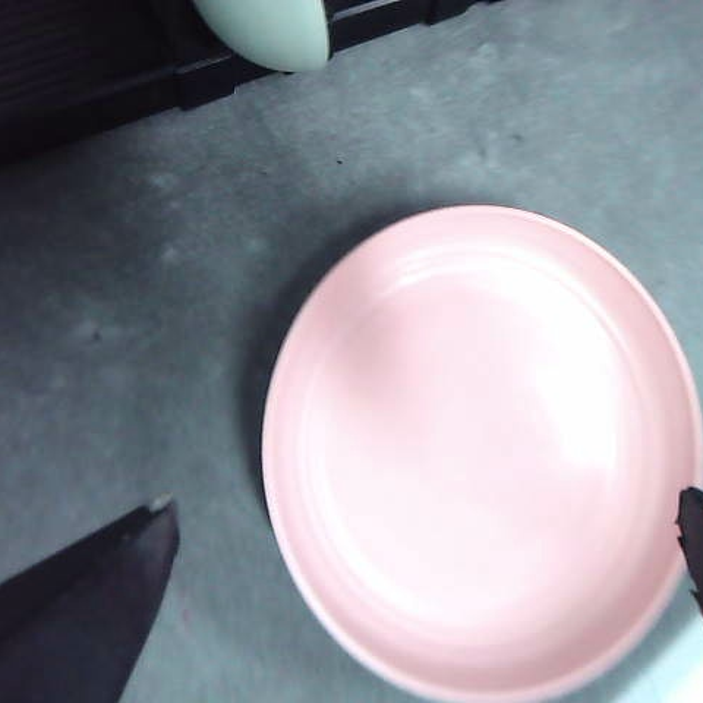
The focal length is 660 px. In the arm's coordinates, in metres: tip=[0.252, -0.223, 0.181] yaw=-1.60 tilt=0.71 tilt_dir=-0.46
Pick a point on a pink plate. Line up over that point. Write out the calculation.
Pink plate: at (482, 432)
Going straight down, the gripper lands at: (306, 527)
Error right in the picture ≈ 0.079 m
Error up in the picture ≈ 0.040 m
Picture right, in the arm's axes = (cos(yaw), sin(yaw)) = (cos(-1.60), sin(-1.60)) = (-0.029, -1.000)
Picture up, in the arm's axes = (-sin(yaw), cos(yaw)) = (1.000, -0.029)
Move = error right · picture right + error up · picture up = 0.079 · (-0.029, -1.000) + 0.040 · (1.000, -0.029) = (0.038, -0.080) m
New position = tip + move = (0.252, -0.223) + (0.038, -0.080) = (0.290, -0.303) m
Length of the move = √(0.038² + (-0.080)²) = 0.089 m
Already lined up (within 0.02 m)? 0.089 ≥ 0.02, so no
